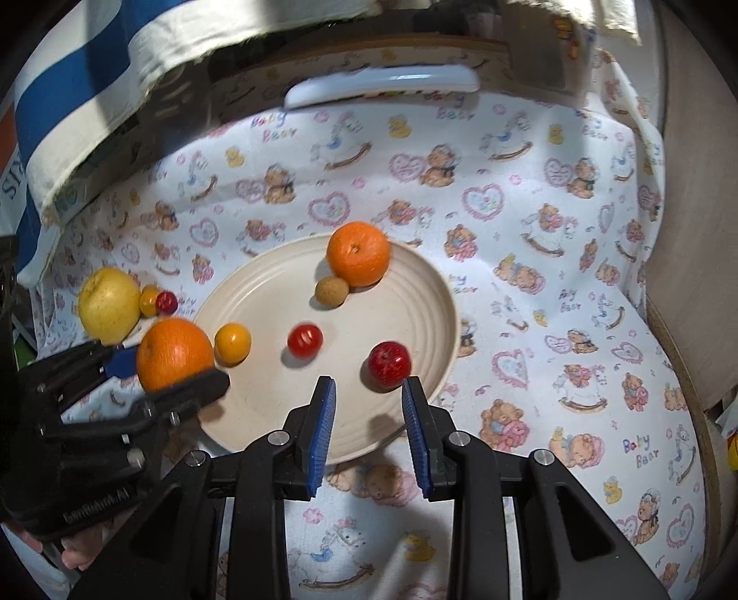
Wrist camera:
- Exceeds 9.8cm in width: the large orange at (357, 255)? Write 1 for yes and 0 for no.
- 0
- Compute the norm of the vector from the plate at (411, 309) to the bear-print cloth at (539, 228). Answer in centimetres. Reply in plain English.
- Going straight from the plate at (411, 309) to the bear-print cloth at (539, 228) covers 13.4cm.
